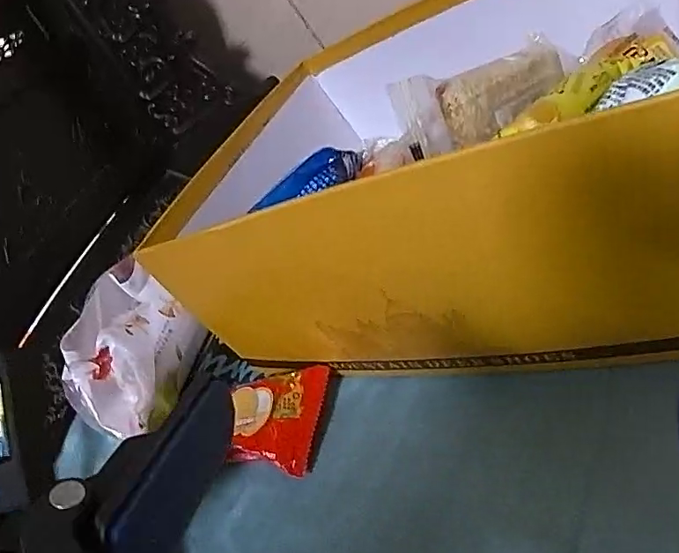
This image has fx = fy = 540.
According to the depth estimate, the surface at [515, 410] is 22.4 centimetres from the camera.
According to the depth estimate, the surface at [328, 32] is 53.1 centimetres from the camera.
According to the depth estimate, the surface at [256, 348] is 33.6 centimetres from the camera.
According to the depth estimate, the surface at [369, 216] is 18.5 centimetres from the camera.
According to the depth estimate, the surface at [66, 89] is 53.6 centimetres from the camera.
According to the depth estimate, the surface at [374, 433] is 27.1 centimetres from the camera.
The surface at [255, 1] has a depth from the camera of 53.4 centimetres.
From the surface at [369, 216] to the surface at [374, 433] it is 13.2 centimetres.
